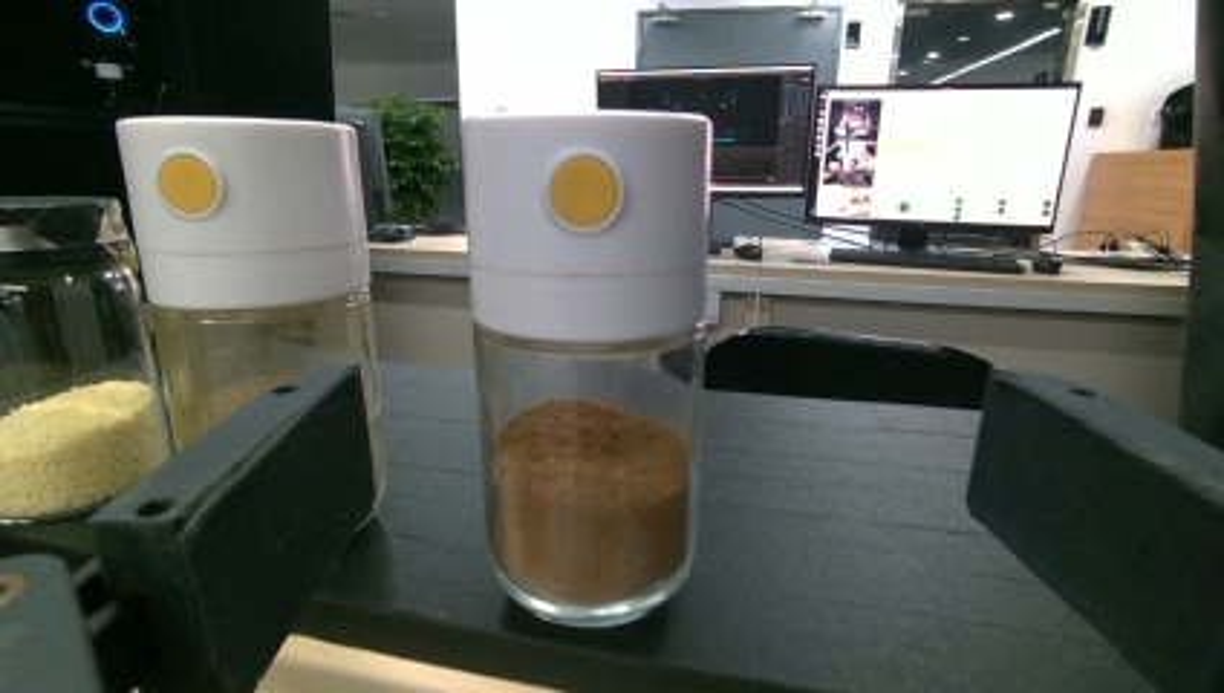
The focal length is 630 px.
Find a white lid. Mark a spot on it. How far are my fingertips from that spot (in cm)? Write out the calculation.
Where the fingertips would meet: at (659, 380), depth ≈ 11.2 cm
White lid: at (243, 183), depth ≈ 15.4 cm
Forward = object depth − fingertip depth = 15.4 − 11.2 = 4.2 cm
Right of the fingertips ≈ -10.0 cm
Down from the fingertips ≈ -4.6 cm
Total distance = √(forward² + right² + down²) = √(4.2² + (-10.0)² + (-4.6)²) = 11.8 cm
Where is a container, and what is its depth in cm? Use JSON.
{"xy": [584, 183], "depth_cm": 12.5}
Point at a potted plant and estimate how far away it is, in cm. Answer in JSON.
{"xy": [422, 163], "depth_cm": 431.4}
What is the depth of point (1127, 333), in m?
1.34
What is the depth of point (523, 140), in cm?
12.5
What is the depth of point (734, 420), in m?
0.30
